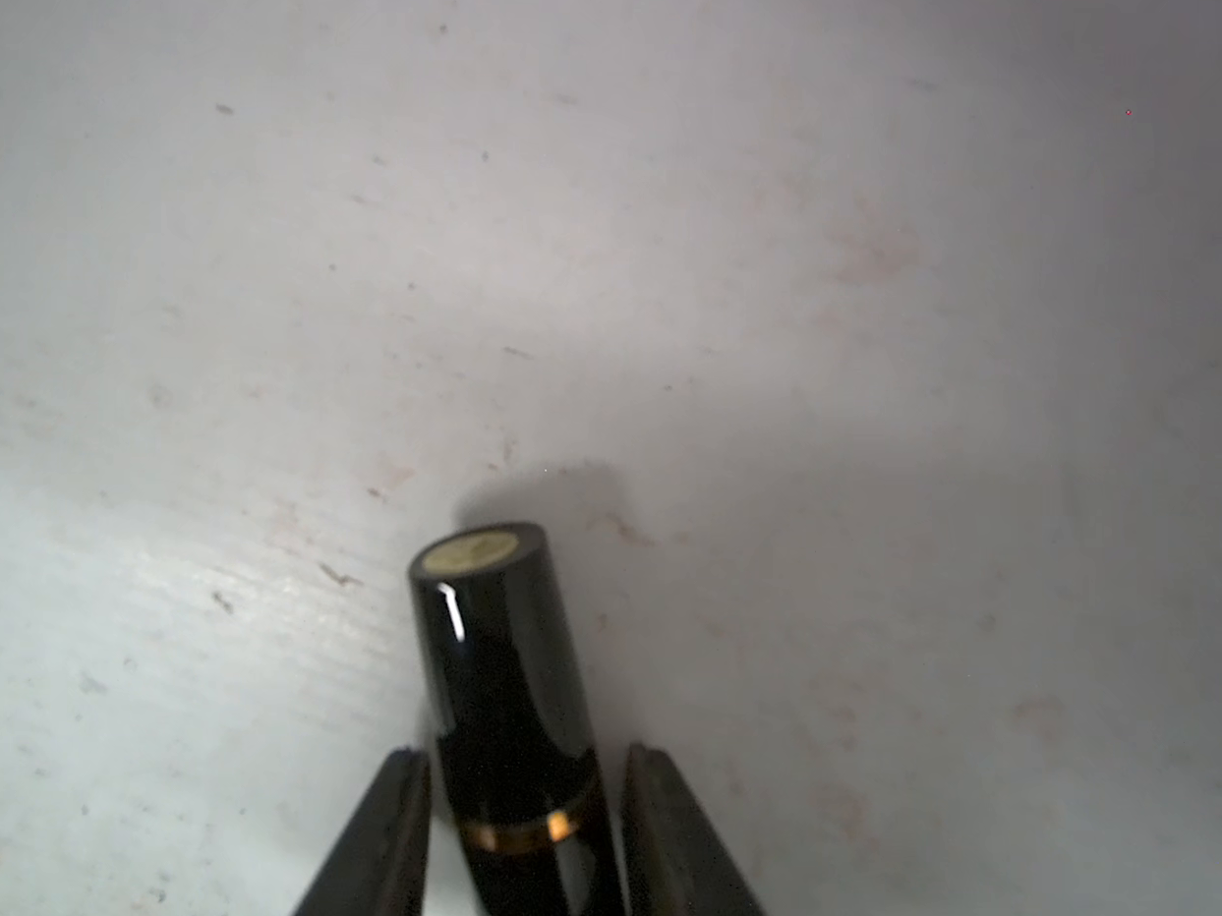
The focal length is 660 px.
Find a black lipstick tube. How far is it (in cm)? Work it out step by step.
Position in the image: (523, 784)
Opposite edges: (444, 786), (595, 755)
Apparent span = sqrt((595 - 444)^2 + (786 - 755)^2) = 154 px
True span ≈ 1.9 cm
Depth = focal length * true span / apparent span = 660 * 1.9 / 154 = 8.1 cm
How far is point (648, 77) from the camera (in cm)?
8.3
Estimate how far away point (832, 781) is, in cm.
9.2
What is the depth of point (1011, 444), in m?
0.084
